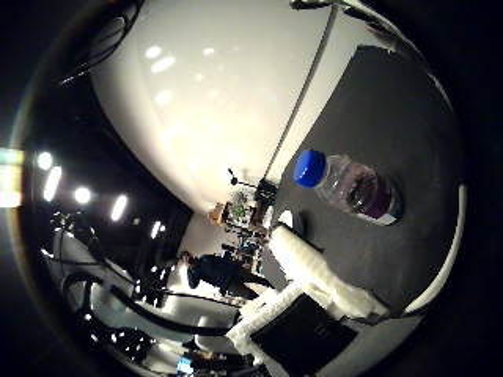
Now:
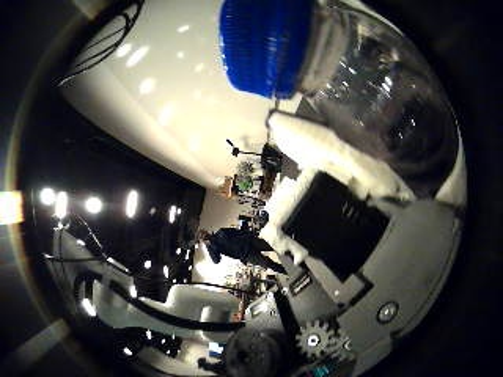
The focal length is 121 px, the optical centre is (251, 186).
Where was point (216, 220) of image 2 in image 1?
[199, 245]
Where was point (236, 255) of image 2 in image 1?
[216, 283]
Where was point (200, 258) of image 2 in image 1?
[175, 281]
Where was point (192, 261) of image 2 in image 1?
[166, 282]
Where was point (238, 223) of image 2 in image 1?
[220, 252]
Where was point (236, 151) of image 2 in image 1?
[234, 181]
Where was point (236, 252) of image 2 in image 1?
[217, 280]
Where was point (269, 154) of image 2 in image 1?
[264, 188]
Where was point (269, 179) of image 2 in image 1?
[261, 211]
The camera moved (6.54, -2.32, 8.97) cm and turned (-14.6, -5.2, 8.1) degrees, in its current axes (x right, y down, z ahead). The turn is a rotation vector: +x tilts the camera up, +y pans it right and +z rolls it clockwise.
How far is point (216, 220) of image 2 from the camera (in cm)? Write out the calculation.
Match in image 1: (199, 245)
Lens distortion: too large to triangulate
Estimated depth ~ 597.3 cm
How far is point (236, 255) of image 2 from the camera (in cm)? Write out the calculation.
Match in image 1: (216, 283)
Lens distortion: too large to triangulate
Estimated depth ~ 180.1 cm
